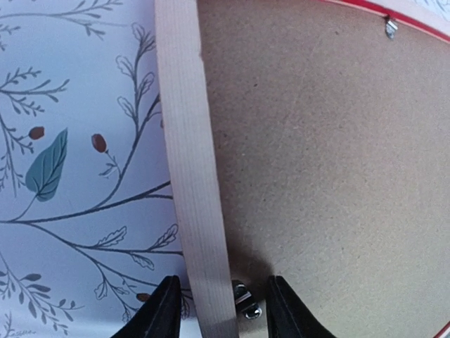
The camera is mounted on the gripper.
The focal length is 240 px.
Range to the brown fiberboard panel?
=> About 10.0 centimeters
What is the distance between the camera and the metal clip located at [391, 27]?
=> About 10.3 centimeters
